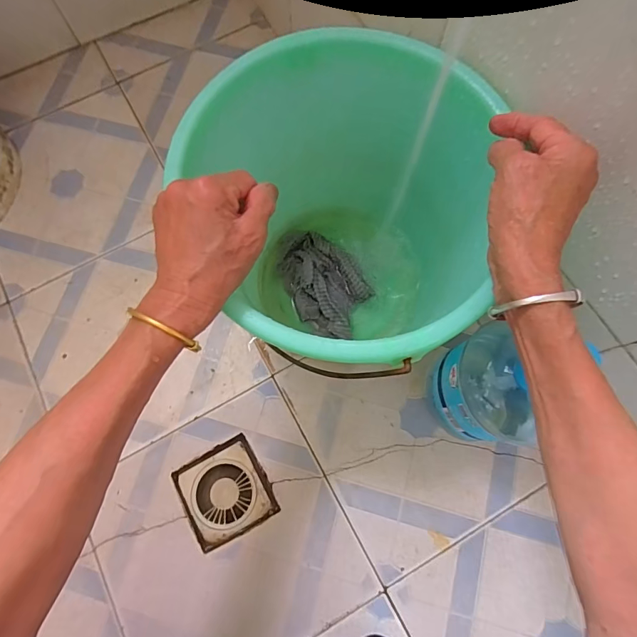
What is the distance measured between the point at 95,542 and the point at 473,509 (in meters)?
0.49

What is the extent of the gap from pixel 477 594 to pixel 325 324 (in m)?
0.38

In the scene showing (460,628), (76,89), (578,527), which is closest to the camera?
(578,527)

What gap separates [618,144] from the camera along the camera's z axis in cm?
27.9

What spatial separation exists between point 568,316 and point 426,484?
35.7 cm

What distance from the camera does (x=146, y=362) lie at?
244mm

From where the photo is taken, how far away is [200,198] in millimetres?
257

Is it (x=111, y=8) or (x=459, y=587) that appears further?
(x=111, y=8)

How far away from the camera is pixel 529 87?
12.59 inches

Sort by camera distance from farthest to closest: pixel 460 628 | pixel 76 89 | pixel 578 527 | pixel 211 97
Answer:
1. pixel 76 89
2. pixel 460 628
3. pixel 211 97
4. pixel 578 527

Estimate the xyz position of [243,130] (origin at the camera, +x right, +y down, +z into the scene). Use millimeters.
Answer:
(-76, -190, 402)

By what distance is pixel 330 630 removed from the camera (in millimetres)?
478

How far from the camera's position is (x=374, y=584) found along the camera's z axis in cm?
49.1

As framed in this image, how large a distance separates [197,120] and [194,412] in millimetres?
375

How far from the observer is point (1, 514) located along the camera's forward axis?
0.20m

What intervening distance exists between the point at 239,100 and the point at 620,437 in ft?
1.29

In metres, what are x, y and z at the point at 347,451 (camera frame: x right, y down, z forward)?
(0.039, 0.179, 0.535)

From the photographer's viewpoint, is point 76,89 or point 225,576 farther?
point 76,89

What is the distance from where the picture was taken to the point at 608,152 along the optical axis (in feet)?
0.95

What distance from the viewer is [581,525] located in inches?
8.83

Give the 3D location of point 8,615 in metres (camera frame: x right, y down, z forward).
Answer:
(-0.152, 0.146, 0.195)

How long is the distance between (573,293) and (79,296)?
647 mm

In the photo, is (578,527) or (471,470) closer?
(578,527)
